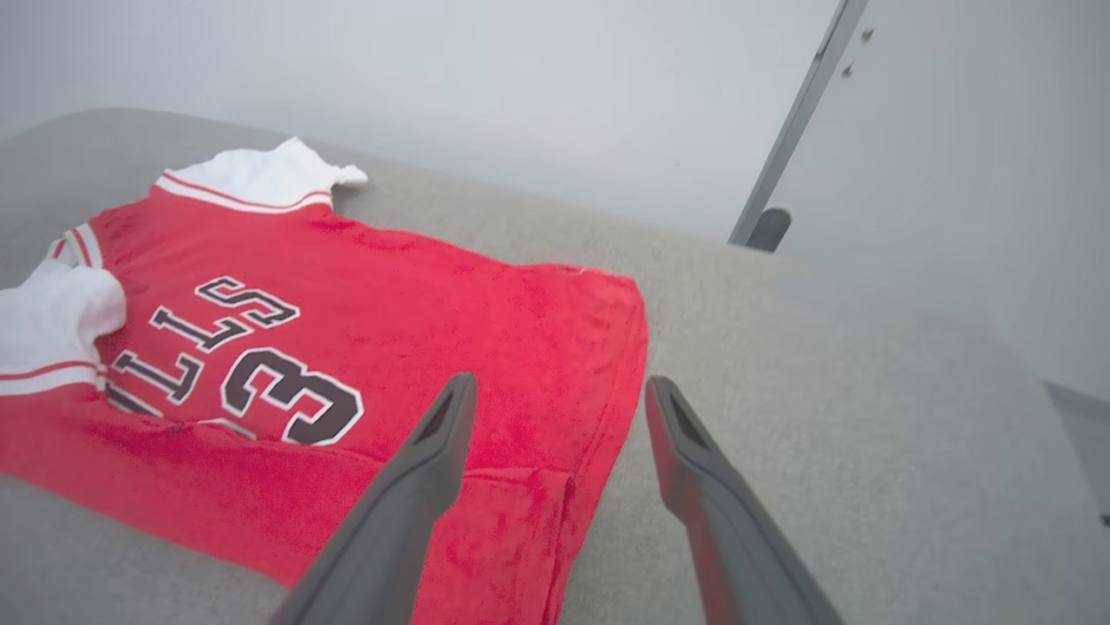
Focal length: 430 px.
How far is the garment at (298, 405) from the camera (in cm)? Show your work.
Real span ≈ 22.7 cm
Opposite edges: (238, 563), (366, 227)
Apparent span = √((366 − 238)² + (563 − 227)²) = 360 px
Depth = focal length × real span / apparent span = 430 × 22.7 / 360 = 27.1 cm
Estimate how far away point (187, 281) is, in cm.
28.7
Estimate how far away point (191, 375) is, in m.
0.245
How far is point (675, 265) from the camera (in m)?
0.354
